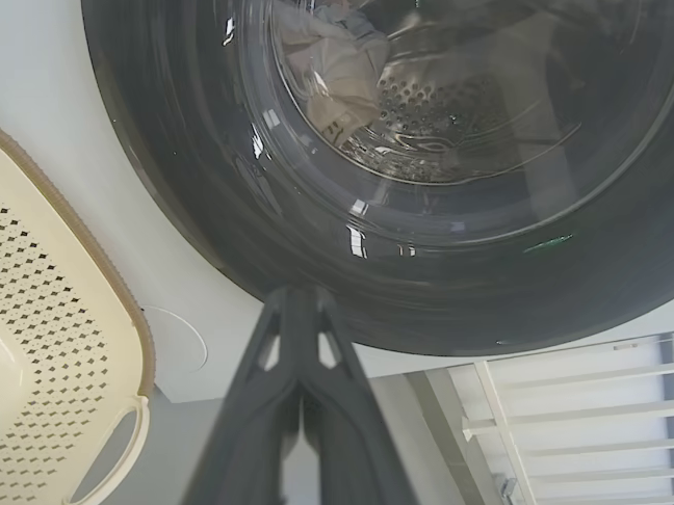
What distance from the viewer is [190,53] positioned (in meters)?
0.321

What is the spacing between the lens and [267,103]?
0.377m

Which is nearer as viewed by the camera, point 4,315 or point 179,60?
point 179,60

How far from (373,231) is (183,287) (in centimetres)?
19.8

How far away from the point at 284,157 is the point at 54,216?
190 mm

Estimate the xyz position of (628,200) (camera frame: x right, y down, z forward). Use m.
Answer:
(0.194, -0.035, 0.345)

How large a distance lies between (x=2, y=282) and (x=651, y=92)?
0.522m

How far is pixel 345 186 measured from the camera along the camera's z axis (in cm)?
40.8

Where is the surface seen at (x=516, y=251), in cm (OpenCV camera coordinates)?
(13.2, 0.0, 38.5)

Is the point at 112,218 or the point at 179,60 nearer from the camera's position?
the point at 179,60

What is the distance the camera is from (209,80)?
1.099 feet

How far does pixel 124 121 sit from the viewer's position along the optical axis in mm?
345

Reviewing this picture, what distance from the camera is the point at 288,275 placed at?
39.1cm

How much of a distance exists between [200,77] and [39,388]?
1.079 feet

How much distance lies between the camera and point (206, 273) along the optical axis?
1.548 ft

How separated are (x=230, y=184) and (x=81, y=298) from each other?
186 mm

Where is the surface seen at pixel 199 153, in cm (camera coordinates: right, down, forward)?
(-9.7, -6.9, 35.2)

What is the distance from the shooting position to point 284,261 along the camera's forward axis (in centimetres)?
38.6

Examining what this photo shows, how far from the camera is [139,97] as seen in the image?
0.333m

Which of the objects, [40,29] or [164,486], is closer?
[40,29]

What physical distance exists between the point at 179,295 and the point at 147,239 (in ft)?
0.227
